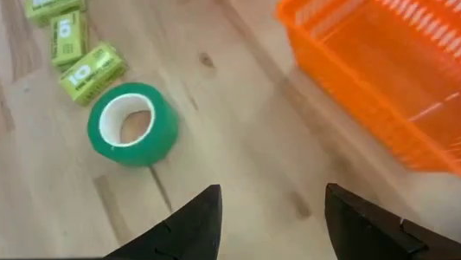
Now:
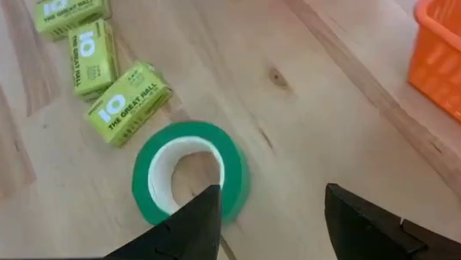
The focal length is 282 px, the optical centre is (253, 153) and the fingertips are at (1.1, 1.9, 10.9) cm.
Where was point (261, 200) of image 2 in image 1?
[185, 145]
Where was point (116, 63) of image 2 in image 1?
[86, 43]
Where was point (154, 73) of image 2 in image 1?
[114, 51]
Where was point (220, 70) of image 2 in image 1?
[166, 52]
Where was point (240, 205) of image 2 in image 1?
[168, 147]
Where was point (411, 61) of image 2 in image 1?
[291, 49]
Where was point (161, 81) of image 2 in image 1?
[119, 57]
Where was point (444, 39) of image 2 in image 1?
[304, 37]
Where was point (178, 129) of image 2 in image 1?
[124, 88]
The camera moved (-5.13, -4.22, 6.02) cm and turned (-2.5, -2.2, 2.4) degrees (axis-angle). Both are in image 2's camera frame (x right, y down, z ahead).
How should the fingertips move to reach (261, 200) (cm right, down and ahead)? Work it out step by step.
Match in image 1: (185, 145)
Lens distortion: small
Corrected for the turn = (185, 145) rotated by (2.5, 2.2, -2.4) degrees = (196, 135)
Disparity in x = 196 - 261 = -65 px
Pixels from centre = 196 - 253 = -57 px
Depth = (focal length × move right - pixels from centre × move ahead) / disparity = (282 × (-5.13) - (-57) × 6.02) / (-65) = (-1446.66 - (-343.14)) / (-65) = -1103.52 / (-65) = 17.0 cm
Right of the camera = (x - centre x) × depth / focal length = (261 - 253) × 17.0 / 282 = 0.5 cm
Down from the camera = (y - centre y) × depth / focal length = (200 - 153) × 17.0 / 282 = 2.8 cm
From the fingertips = (right, down, depth) - fingertips = (0.5, 2.8, 17.0) - (1.1, 1.9, 10.9) = (-0.6, 0.9, 6.1) cm
If I closed now, would that point be between the fingertips? no
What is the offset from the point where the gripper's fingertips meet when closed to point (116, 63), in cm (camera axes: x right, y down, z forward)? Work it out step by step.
Match in image 1: (86, 43)
Lens distortion: small
Corrected for the turn = (86, 43) rotated by (2.5, 2.2, -2.4) degrees = (93, 38)
Disparity in y = 38 - 63 = -25 px
Pixels from centre = 38 - 153 = -115 px
Depth = (focal length × move down - pixels from centre × move ahead) / disparity = (282 × (-4.22) - (-115) × 6.02) / (-25) = (-1190.04 - (-692.3)) / (-25) = -497.74 / (-25) = 19.9 cm
Right of the camera = (x - centre x) × depth / focal length = (116 - 253) × 19.9 / 282 = -9.7 cm
Down from the camera = (y - centre y) × depth / focal length = (63 - 153) × 19.9 / 282 = -6.4 cm
From the fingertips = (right, down, depth) - fingertips = (-9.7, -6.4, 19.9) - (1.1, 1.9, 10.9) = (-10.8, -8.3, 9.0) cm
If I closed now, would that point be between the fingertips? no
